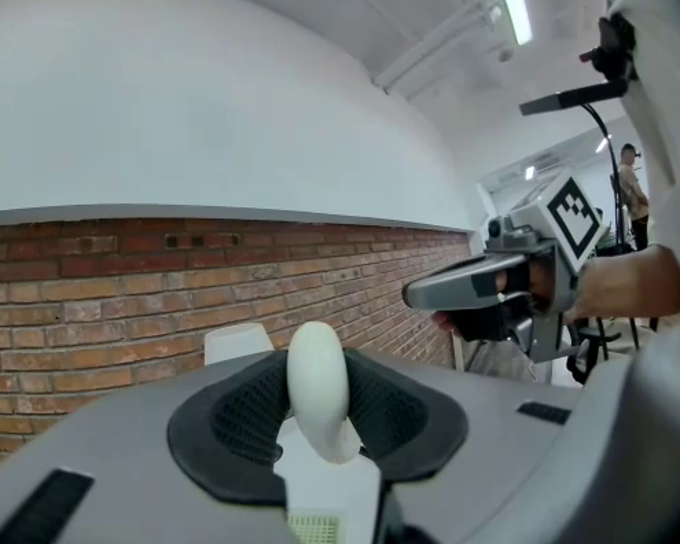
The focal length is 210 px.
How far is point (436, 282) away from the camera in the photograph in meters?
0.159

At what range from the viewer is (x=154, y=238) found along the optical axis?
0.435 meters

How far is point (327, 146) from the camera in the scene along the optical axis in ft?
2.612

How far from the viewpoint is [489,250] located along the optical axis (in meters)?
0.198

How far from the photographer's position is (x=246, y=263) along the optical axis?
2.038ft

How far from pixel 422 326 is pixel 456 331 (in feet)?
4.091

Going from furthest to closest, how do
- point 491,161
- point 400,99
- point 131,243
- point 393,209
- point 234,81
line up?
point 491,161, point 400,99, point 393,209, point 234,81, point 131,243

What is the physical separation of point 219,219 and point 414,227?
1.190 meters

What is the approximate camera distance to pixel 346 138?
0.917 m

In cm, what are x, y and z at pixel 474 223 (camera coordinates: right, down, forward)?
(193.6, -66.4, 269.2)

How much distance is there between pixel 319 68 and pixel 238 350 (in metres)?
1.508

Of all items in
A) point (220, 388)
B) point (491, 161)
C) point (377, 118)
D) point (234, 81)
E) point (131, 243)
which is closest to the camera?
point (220, 388)

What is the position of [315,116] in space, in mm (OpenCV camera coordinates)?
(-97, -704, 785)

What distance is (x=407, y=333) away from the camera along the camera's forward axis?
118.5cm

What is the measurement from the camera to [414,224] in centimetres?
129.1

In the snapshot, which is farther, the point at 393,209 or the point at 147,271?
the point at 393,209

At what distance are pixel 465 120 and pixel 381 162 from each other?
8.946 ft

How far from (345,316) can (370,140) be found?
3.228ft

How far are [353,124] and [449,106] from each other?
2.469 m

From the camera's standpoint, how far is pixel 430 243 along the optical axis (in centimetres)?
169.7

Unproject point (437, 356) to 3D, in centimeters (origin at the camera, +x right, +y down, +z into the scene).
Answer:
(71.9, 62.1, 143.1)

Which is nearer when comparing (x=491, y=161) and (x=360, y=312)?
(x=360, y=312)

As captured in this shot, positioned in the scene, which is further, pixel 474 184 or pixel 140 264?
pixel 474 184
